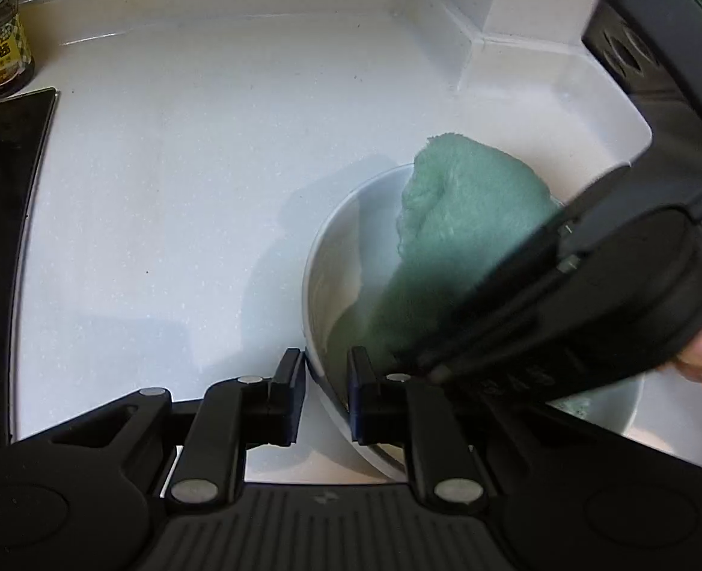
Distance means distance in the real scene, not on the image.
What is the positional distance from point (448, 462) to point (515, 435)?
1.6 cm

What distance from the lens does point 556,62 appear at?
38.6cm

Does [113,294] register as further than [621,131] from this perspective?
No

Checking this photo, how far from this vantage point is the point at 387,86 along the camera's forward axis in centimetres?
37.3

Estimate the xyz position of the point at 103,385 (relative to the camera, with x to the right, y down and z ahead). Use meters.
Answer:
(-0.128, 0.054, 0.206)

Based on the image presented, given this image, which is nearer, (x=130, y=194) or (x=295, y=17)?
(x=130, y=194)

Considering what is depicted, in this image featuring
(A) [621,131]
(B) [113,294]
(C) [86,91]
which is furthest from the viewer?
(A) [621,131]

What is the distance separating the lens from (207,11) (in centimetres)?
38.5

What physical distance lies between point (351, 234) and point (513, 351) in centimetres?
10.3

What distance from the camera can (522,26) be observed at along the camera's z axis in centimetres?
34.9

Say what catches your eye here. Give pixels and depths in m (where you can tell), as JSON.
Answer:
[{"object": "fluffy green cloth", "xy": [455, 218], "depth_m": 0.199}, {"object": "white bowl", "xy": [329, 248]}, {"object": "white counter", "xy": [209, 133], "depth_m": 0.308}]

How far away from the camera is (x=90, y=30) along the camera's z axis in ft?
1.15

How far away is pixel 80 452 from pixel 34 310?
20.5 centimetres

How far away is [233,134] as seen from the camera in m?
0.31

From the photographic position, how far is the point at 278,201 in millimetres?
286

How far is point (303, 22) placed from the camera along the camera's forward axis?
0.41 metres

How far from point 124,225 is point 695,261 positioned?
0.935 feet

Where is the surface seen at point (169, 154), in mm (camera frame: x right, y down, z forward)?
(-128, -92, 292)
